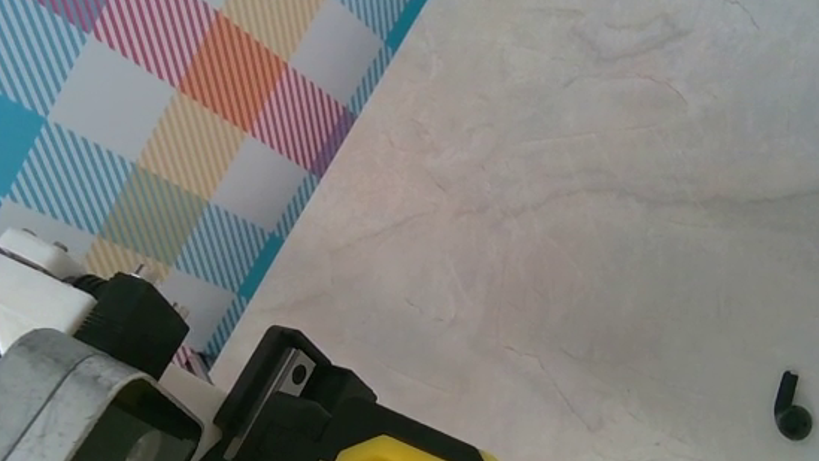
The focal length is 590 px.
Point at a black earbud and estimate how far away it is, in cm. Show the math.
Location: (794, 421)
Edges: (780, 383), (800, 439)
Apparent span = √((800 − 780)² + (439 − 383)²) = 59 px
Real span ≈ 2.6 cm
Depth = focal length × real span ÷ apparent span = 590 × 2.6 ÷ 59 = 26.0 cm
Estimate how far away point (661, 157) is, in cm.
36.1
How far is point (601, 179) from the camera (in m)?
0.39
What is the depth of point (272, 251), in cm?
72.6
